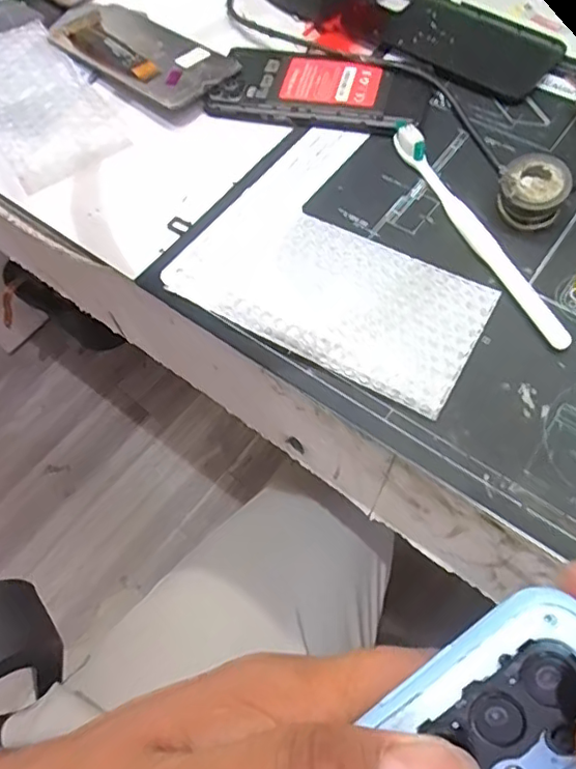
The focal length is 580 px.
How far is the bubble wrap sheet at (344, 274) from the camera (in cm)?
35.0
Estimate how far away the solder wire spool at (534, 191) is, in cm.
35.2
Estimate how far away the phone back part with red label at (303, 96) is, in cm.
41.9
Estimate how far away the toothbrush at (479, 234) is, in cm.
35.0
